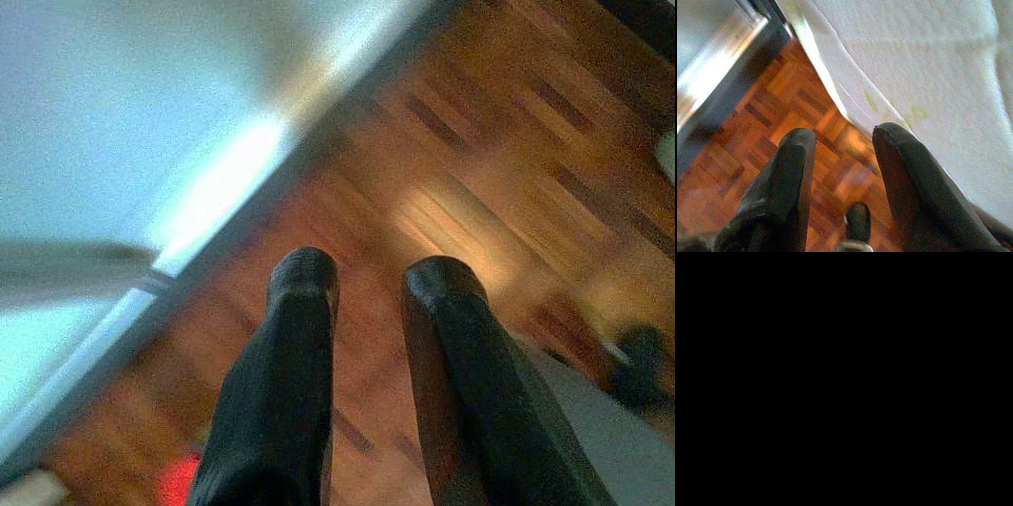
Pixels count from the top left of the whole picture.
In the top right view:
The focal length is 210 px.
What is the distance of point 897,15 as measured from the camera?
0.116m

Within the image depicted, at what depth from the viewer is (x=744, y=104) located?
2.642ft

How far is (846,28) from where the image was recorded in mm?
165

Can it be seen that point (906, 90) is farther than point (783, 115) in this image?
No

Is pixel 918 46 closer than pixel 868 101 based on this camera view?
Yes

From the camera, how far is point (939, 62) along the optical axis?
124 mm

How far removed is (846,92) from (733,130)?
63.0 centimetres

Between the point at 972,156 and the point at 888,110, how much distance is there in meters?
0.100

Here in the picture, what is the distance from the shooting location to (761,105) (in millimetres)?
797

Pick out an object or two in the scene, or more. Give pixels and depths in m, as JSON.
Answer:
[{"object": "parquet", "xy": [766, 110], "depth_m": 0.790}, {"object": "quilted mattress", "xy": [924, 69], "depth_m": 0.139}]

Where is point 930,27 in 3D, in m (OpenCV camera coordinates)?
(0.043, -0.049, 0.107)

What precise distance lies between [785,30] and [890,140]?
0.822 m

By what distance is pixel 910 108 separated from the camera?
0.671 ft

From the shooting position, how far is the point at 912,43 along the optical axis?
126 millimetres

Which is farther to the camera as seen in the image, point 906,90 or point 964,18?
point 906,90

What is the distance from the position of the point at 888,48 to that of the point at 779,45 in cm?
75.1

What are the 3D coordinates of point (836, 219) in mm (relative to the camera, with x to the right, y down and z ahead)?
(-29, 313, 696)

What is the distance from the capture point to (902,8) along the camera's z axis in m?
0.109
